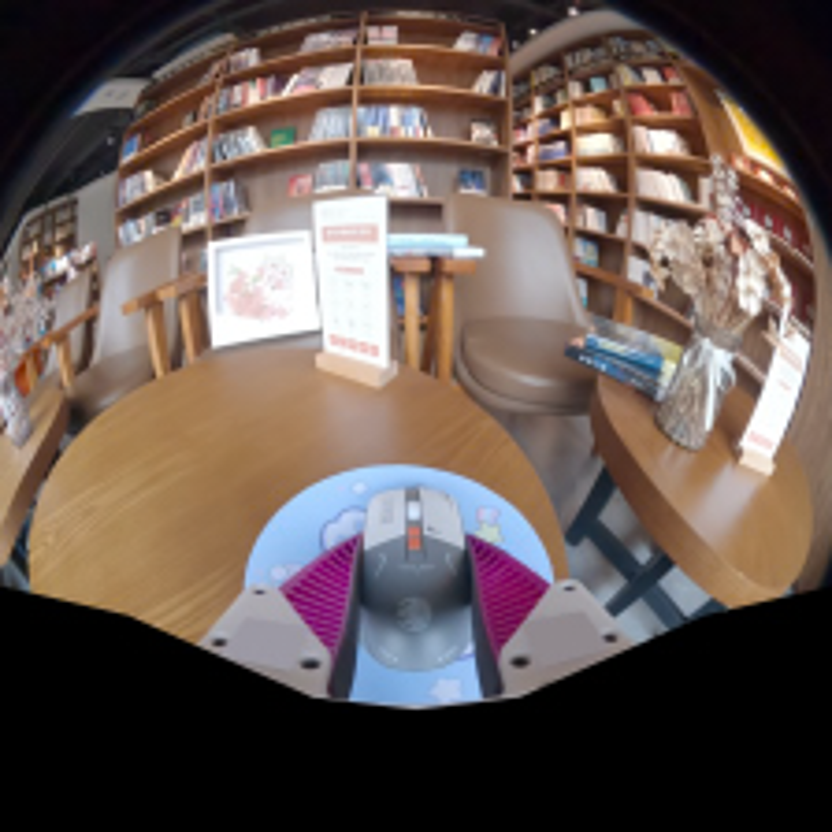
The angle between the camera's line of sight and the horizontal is 35°.
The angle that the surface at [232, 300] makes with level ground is 62°.
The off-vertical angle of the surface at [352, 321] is 2°.
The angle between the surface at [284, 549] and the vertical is 90°.
